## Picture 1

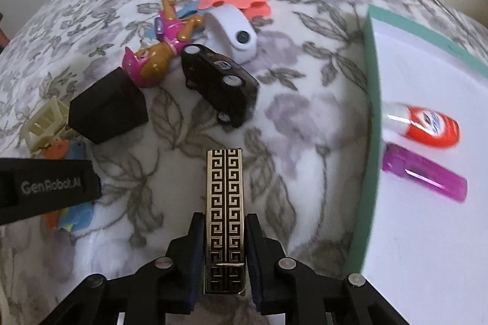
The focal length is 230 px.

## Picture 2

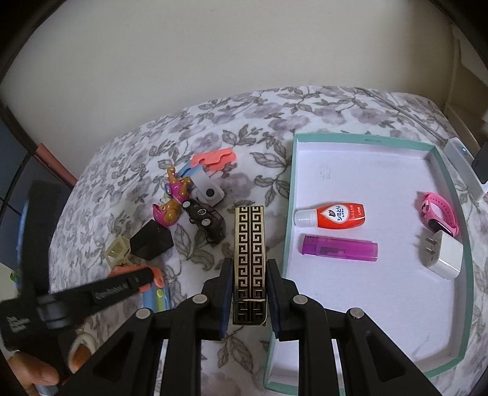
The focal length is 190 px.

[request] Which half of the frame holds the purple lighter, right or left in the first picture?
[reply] Right
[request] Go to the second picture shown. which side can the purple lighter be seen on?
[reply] Right
